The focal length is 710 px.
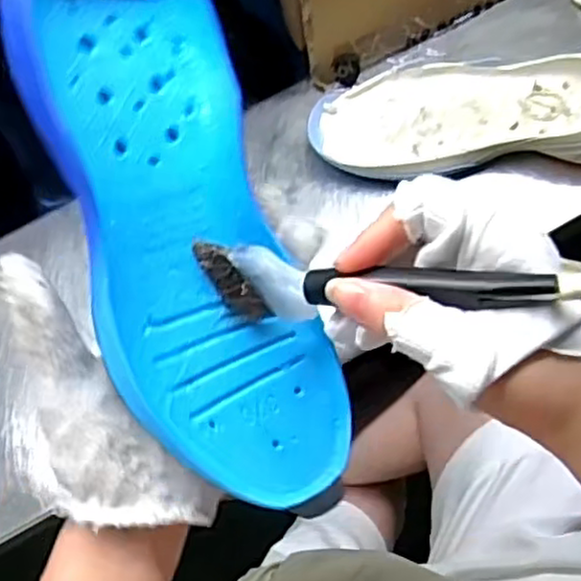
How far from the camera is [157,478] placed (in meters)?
0.314

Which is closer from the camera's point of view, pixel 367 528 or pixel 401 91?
pixel 401 91

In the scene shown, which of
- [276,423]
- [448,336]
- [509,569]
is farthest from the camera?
[509,569]

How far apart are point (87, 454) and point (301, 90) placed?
1.480ft

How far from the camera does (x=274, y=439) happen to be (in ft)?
1.072

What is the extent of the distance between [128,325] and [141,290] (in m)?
0.016

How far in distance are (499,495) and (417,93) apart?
0.345 m

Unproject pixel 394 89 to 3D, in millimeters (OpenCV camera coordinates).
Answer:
(91, -173, 627)

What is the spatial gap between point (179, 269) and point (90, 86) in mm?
84

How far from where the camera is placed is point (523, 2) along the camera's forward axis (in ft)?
2.223

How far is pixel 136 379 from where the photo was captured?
11.98 inches

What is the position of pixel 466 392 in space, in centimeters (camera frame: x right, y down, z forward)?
(6.3, 3.7, 25.0)

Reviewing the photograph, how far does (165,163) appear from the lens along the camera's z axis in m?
0.315

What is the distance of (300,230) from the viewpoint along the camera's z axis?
348 millimetres

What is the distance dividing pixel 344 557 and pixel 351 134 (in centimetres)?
34.6

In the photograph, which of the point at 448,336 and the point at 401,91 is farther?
the point at 401,91

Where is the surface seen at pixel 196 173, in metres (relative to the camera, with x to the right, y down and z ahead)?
(-0.042, -0.052, 0.319)

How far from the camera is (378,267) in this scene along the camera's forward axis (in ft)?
0.929

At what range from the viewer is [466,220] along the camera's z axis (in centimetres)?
26.6

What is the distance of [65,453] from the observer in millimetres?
305

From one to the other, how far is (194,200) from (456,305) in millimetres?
127

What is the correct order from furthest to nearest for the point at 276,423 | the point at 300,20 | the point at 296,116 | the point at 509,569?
1. the point at 296,116
2. the point at 300,20
3. the point at 509,569
4. the point at 276,423
